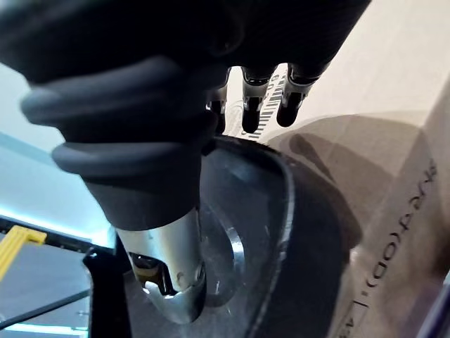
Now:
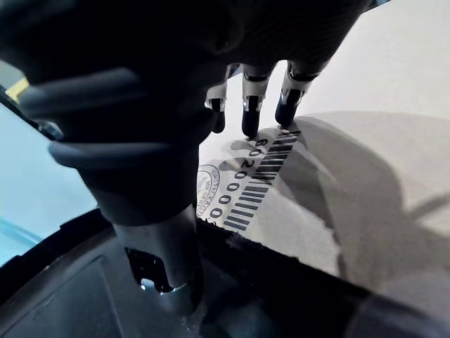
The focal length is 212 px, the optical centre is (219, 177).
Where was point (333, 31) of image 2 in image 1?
on the gripper
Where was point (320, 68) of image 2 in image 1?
on the gripper
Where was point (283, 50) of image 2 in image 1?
on the gripper
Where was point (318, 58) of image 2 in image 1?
on the gripper
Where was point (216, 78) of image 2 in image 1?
on the gripper
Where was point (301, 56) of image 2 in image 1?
on the gripper
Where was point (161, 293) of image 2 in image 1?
on the gripper
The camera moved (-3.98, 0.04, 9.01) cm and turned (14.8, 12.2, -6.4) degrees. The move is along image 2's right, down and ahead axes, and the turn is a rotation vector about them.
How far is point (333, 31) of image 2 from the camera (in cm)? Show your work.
In image 1: it moves with the camera, so can't triangulate
Depth ≈ 6.6 cm
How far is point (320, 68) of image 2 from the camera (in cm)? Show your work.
In image 1: it moves with the camera, so can't triangulate
Depth ≈ 9.9 cm
